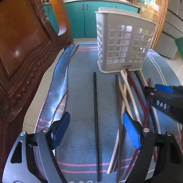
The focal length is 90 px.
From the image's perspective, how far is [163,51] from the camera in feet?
3.729

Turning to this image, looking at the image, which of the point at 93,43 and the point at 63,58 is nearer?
the point at 63,58

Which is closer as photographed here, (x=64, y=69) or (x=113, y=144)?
(x=113, y=144)

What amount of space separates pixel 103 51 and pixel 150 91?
133 mm

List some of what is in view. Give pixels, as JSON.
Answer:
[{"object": "lone black chopstick", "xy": [95, 112]}]

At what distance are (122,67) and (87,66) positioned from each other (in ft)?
0.353

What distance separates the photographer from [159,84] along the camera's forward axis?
0.163 m

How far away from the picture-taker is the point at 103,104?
18.0 cm

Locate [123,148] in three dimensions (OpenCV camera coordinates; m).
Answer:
(0.057, 0.105, 0.126)

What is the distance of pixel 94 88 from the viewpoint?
0.206 m

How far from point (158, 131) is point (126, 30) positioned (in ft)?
0.725

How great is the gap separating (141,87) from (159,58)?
0.204 metres

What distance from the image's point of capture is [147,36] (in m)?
0.142

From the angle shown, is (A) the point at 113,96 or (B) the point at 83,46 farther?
(B) the point at 83,46

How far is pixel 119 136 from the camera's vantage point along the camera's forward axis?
13.7 centimetres

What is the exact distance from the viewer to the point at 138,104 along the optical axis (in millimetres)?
173

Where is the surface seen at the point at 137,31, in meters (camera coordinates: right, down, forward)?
(0.097, -0.130, 0.133)

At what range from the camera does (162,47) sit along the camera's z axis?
1073 mm
